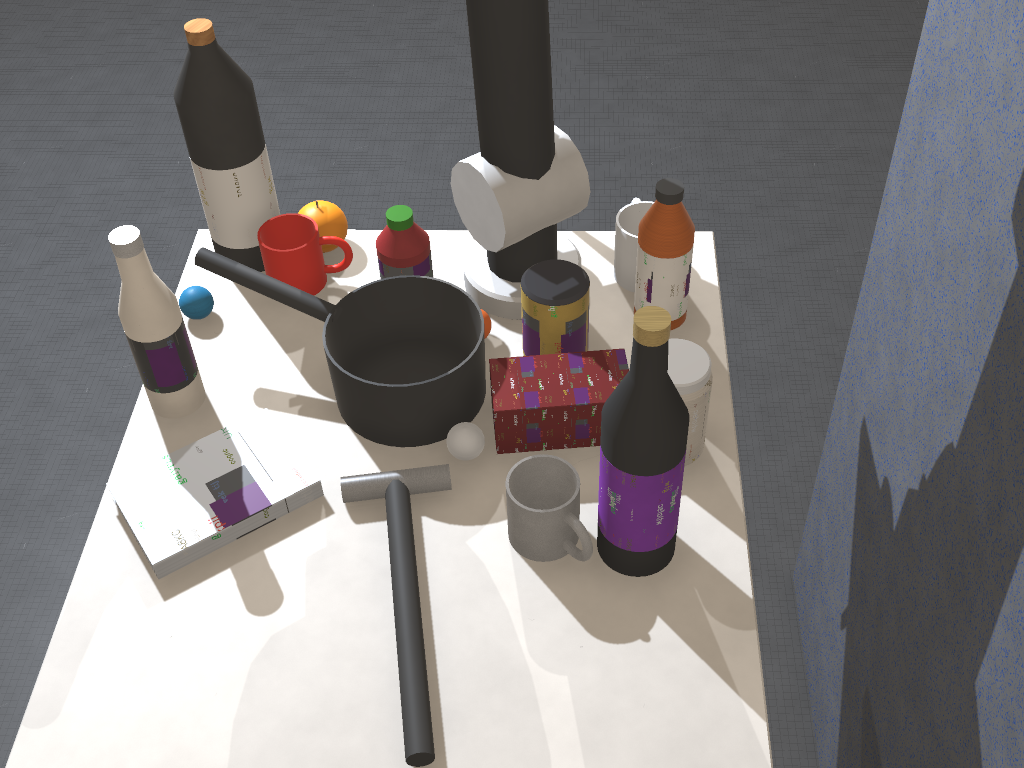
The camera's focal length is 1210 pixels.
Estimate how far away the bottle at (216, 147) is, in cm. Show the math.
True size ≈ 8.5 cm
Endpoints: (189, 155), (263, 136)
Size in the image = √((263 - 189)² + (155 - 136)²) = 76 px
Depth = focal length · true size / size in the image = 1210 · 8.5 / 76 = 135.3 cm
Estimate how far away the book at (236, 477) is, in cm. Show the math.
True size ≈ 18.0 cm
Endpoints: (131, 531), (295, 448)
Size in the image = √((295 - 131)² + (531 - 448)²) = 184 px
Depth = focal length · true size / size in the image = 1210 · 18.0 / 184 = 118.4 cm
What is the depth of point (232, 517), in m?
1.188
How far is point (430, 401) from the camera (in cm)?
123.1
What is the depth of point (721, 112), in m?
3.020
